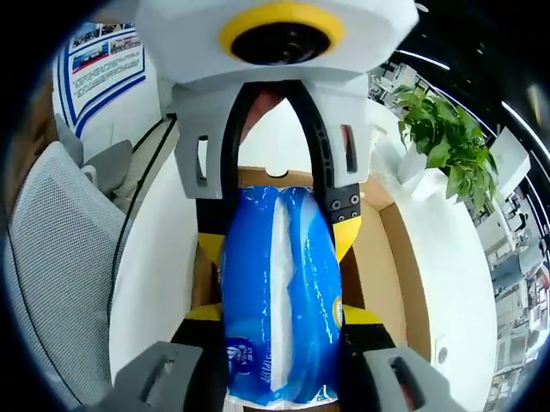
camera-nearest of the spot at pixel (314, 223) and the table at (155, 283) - the spot at pixel (314, 223)
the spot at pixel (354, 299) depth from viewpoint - 162 mm
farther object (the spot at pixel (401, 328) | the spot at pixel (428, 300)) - the spot at pixel (428, 300)
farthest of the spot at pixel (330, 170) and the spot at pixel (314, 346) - the spot at pixel (330, 170)
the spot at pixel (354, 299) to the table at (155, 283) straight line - 247 mm
